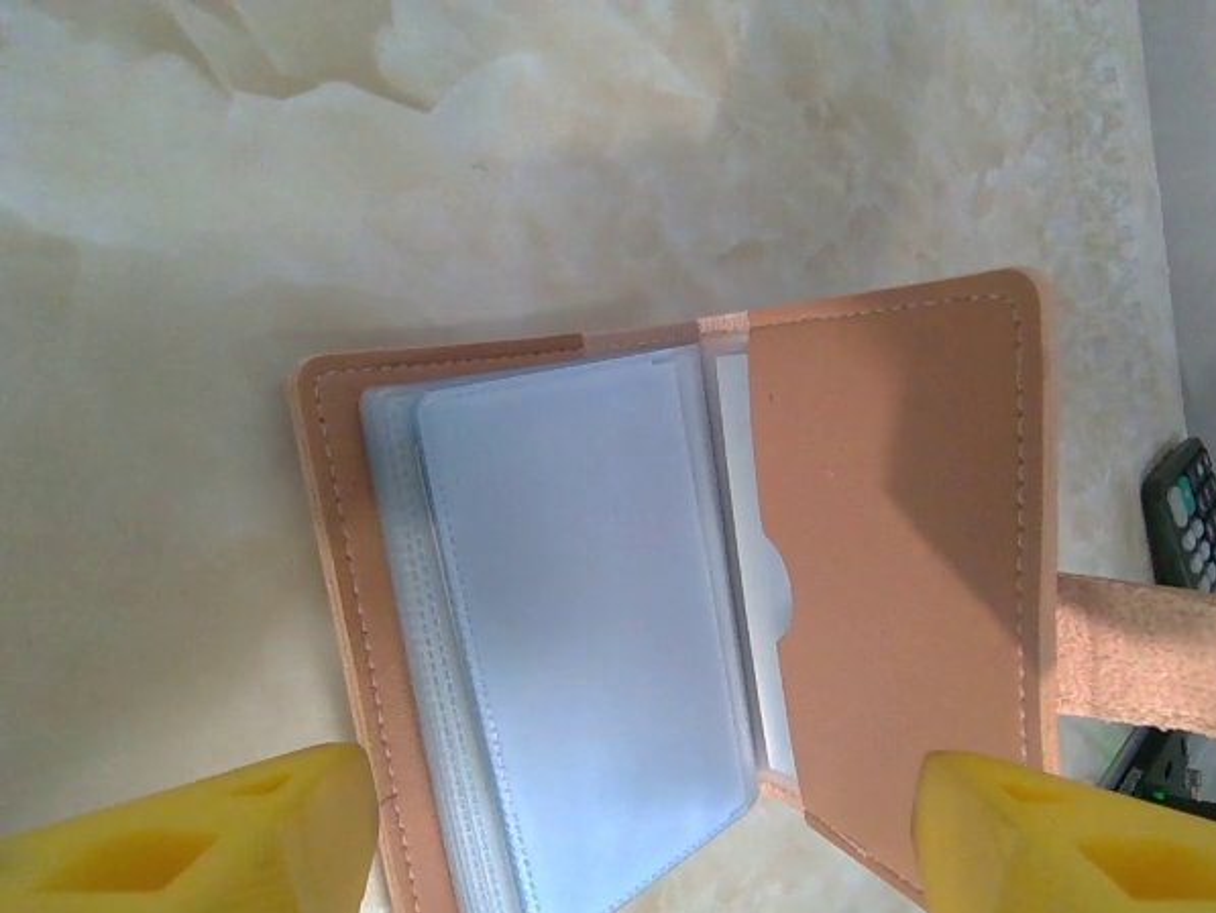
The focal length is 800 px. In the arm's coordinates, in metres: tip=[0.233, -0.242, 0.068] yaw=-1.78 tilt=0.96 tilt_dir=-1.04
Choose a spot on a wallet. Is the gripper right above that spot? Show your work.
Wallet: at (550, 589)
Where the gripper would land: (447, 742)
Error right in the image: about 0.013 m
Error up in the image: about 0.023 m
Image right, in the arm's axes = (cos(yaw), sin(yaw)) = (cos(-1.78), sin(-1.78)) = (-0.208, -0.978)
Image up, in the arm's axes = (-sin(yaw), cos(yaw)) = (0.978, -0.208)
Move = error right * image right + error up * image up = 0.013 * (-0.208, -0.978) + 0.023 * (0.978, -0.208) = (0.020, -0.017) m
Goal = tip + move = (0.233, -0.242) + (0.020, -0.017) = (0.253, -0.259) m
Distance to move = sqrt(0.020^2 + (-0.017)^2) = 0.026 m
Lined up (within 0.02 m)? 0.026 >= 0.02, so no
